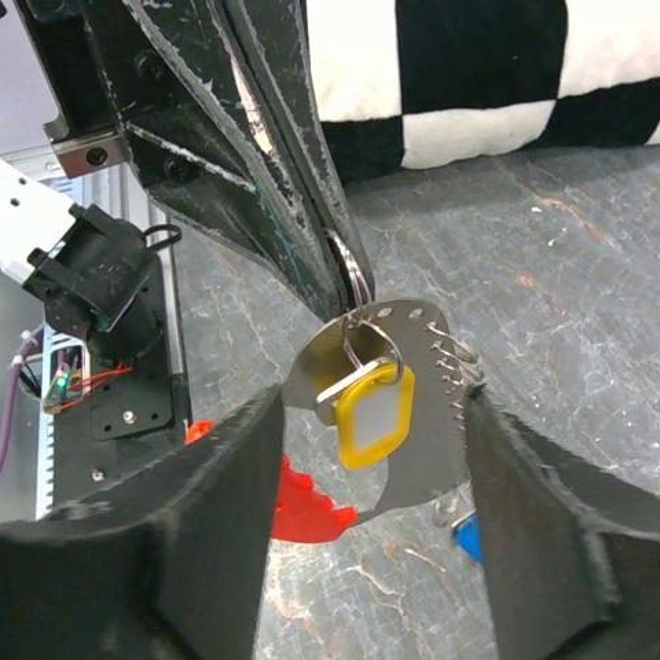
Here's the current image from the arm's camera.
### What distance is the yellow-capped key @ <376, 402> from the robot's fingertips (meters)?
0.003

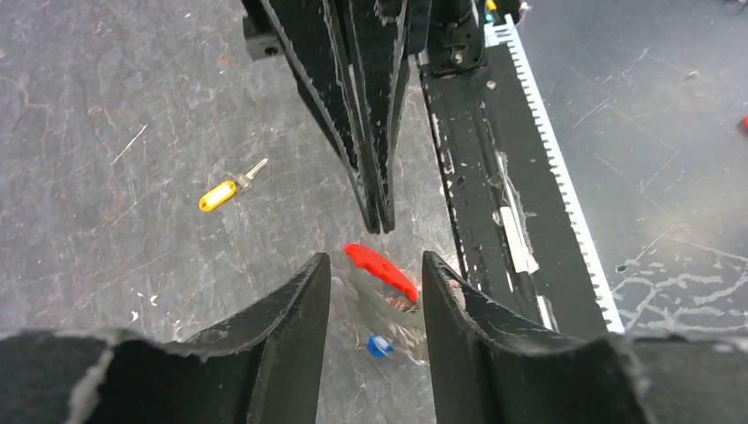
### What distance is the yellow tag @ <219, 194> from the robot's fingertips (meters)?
0.350

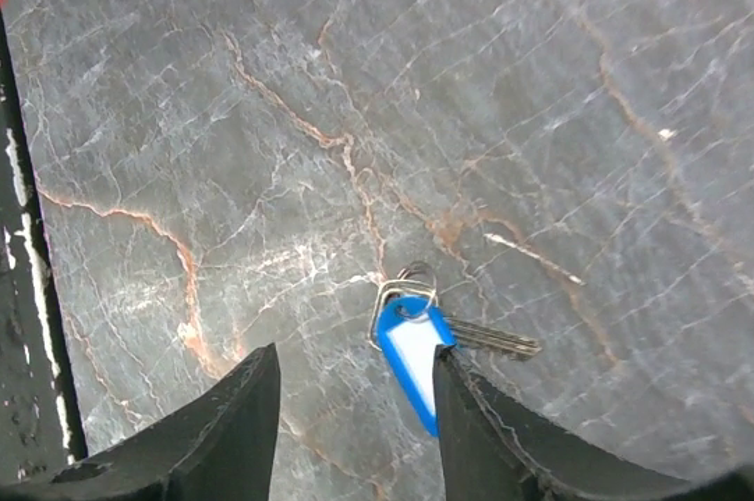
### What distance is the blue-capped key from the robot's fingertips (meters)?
0.043

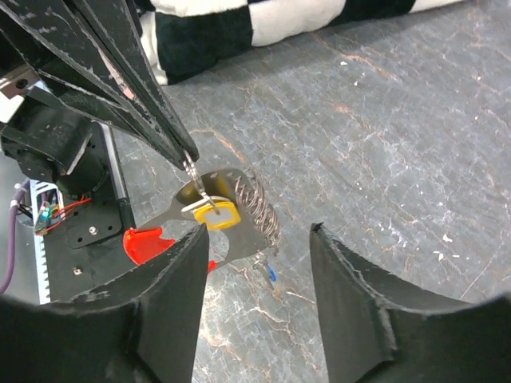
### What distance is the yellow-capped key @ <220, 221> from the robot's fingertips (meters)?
0.041

